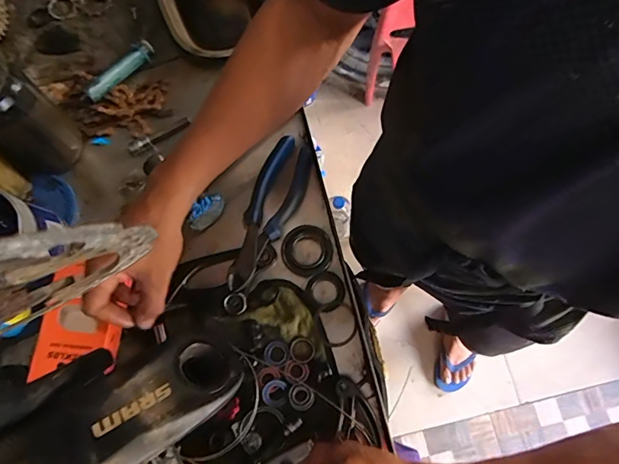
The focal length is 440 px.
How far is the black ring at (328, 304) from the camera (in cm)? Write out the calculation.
Edges: (325, 270), (325, 312)
Actual span across the view ≈ 4.9 cm
Apparent span = 312 - 270 = 42 px
Depth = focal length · actual span / apparent span = 440 · 4.9 / 42 = 51.3 cm
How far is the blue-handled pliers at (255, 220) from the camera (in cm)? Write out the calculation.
Edges: (294, 139), (233, 293)
Actual span across the view ≈ 20.1 cm
Apparent span = √((294 - 233)² + (293 - 139)²) = 166 px
Depth = focal length · actual span / apparent span = 440 · 20.1 / 166 = 53.3 cm
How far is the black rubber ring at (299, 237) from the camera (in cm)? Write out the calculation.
Edges: (307, 224), (307, 277)
Actual span across the view ≈ 6.4 cm
Apparent span = 277 - 224 = 53 px
Depth = focal length · actual span / apparent span = 440 · 6.4 / 53 = 53.1 cm
